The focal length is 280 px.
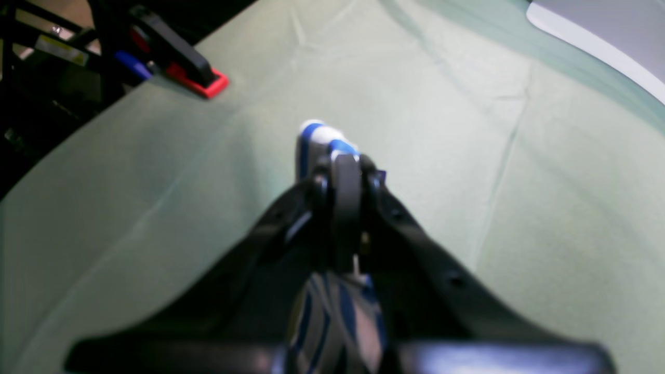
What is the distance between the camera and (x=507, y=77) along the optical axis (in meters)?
0.326

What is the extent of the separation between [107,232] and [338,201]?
7.85 inches

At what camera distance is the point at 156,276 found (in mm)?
194

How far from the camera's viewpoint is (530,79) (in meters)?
0.328

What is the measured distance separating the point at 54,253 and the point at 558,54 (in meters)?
0.550

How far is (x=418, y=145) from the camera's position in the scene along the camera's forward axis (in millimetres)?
269

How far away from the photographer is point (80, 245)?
0.198m

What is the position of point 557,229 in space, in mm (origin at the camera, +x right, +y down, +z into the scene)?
(188, 34, 240)

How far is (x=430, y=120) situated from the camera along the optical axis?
28.5 centimetres

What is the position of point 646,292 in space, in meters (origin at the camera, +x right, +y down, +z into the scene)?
(0.248, 0.083, 0.221)

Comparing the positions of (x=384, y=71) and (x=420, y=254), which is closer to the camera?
(x=420, y=254)

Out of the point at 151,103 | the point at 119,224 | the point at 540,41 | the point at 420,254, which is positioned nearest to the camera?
the point at 420,254

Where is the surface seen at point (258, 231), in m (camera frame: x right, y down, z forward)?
(-0.022, 0.012, 0.079)

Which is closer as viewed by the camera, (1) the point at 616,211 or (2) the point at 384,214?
(2) the point at 384,214

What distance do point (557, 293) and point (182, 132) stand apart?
33.5 centimetres

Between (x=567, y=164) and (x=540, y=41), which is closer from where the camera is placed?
(x=567, y=164)

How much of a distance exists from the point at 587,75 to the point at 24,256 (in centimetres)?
57.6

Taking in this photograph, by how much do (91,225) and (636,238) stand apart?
445 mm

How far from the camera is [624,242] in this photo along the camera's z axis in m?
0.241

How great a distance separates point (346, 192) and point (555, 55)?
1.339ft

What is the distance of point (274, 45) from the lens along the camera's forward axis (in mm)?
314

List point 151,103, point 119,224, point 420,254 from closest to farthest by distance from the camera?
point 420,254 < point 119,224 < point 151,103

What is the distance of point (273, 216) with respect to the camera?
0.086m
